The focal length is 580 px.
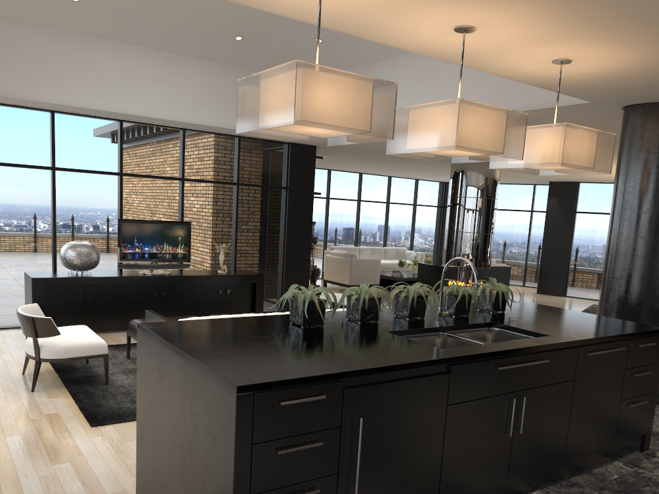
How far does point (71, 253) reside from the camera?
706 centimetres

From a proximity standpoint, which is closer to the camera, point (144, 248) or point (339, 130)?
point (339, 130)

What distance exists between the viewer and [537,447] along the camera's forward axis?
309 centimetres

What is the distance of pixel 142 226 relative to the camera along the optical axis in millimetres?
7673

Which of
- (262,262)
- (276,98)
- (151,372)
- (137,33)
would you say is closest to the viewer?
(276,98)

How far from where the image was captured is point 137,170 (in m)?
8.07

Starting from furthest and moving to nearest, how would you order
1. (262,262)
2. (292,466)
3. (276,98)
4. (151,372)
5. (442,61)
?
(262,262)
(442,61)
(151,372)
(276,98)
(292,466)

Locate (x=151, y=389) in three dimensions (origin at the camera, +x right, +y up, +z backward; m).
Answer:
(-0.88, -0.70, -2.79)

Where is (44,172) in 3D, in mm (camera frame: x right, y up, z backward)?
(-3580, 933, -7427)

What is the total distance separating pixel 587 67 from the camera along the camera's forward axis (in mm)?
3945

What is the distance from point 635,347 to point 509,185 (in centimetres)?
1292

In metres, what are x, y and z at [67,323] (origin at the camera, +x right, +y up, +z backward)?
(-3.19, -0.93, -7.03)

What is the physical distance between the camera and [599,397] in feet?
11.1

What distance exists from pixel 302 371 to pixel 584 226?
13.1 meters

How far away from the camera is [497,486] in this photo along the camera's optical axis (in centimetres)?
294

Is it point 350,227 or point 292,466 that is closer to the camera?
point 292,466

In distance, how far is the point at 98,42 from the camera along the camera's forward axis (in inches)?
279

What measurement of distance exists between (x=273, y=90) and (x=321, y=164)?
1070 cm

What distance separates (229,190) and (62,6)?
324 cm

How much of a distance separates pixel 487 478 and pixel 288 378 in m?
1.39

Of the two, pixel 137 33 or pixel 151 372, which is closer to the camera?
pixel 151 372

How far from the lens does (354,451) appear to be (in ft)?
7.68

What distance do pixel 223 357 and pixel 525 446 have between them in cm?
173
